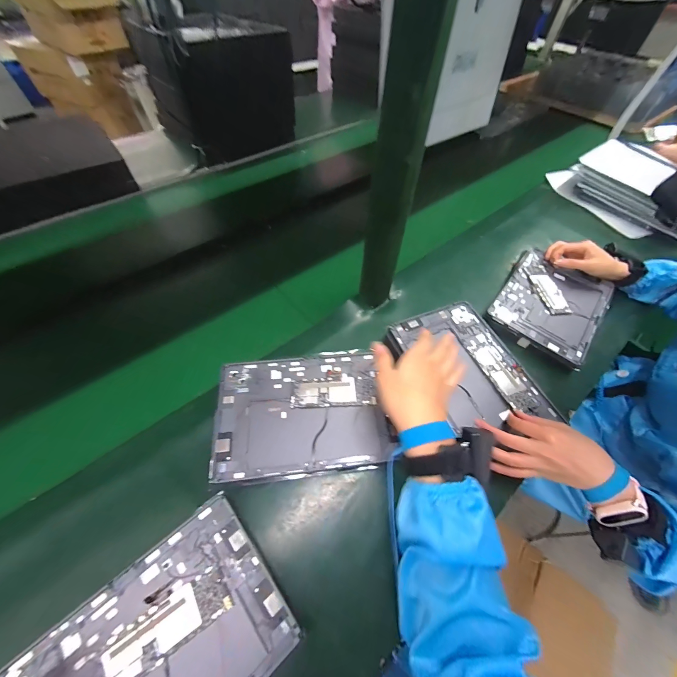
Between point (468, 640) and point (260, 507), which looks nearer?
point (468, 640)

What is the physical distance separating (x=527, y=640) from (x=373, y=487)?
189 mm

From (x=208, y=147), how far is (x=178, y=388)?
69.3 centimetres

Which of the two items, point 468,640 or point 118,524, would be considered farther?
point 118,524

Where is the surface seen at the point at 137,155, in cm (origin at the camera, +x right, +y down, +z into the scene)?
(-82.5, -75.2, 118.8)

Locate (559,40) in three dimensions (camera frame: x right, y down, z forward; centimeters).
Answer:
(104.7, -141.1, 137.0)

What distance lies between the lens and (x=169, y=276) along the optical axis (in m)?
0.699

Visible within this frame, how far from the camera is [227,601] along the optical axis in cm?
30.0

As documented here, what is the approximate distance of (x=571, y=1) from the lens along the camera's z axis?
4.127 ft

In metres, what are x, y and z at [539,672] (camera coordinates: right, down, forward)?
(0.382, 0.635, 0.550)

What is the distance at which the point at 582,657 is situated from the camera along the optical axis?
0.540 m

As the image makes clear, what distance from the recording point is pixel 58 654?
10.88 inches

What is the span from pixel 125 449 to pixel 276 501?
229 mm

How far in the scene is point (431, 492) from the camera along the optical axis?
0.292 m

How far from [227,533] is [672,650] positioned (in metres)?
1.082

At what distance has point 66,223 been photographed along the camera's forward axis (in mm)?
837

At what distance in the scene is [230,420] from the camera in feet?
1.310

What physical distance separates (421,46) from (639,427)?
0.597 m

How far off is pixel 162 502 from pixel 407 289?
1.934 ft

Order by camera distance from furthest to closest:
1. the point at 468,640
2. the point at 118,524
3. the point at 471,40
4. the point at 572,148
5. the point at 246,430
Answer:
1. the point at 572,148
2. the point at 471,40
3. the point at 118,524
4. the point at 246,430
5. the point at 468,640

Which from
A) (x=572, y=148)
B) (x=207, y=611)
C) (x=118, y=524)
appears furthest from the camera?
(x=572, y=148)

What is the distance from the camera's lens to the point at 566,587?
0.609m

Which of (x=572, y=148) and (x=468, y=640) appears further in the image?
(x=572, y=148)
